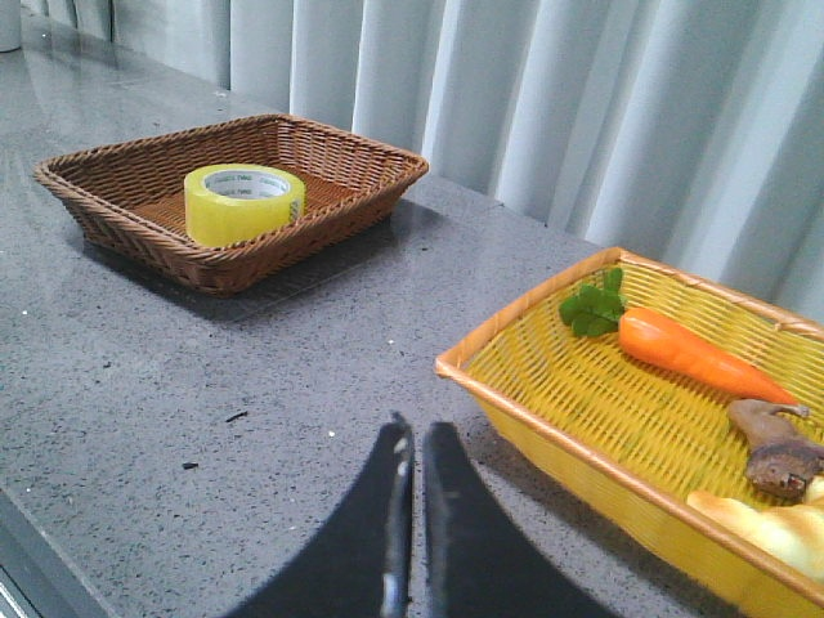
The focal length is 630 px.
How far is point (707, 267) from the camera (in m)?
0.71
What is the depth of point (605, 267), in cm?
56.6
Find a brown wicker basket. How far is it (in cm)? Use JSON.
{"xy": [121, 189], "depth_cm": 62.7}
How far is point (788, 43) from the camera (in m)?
0.61
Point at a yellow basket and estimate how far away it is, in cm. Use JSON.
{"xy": [634, 437], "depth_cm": 44.9}
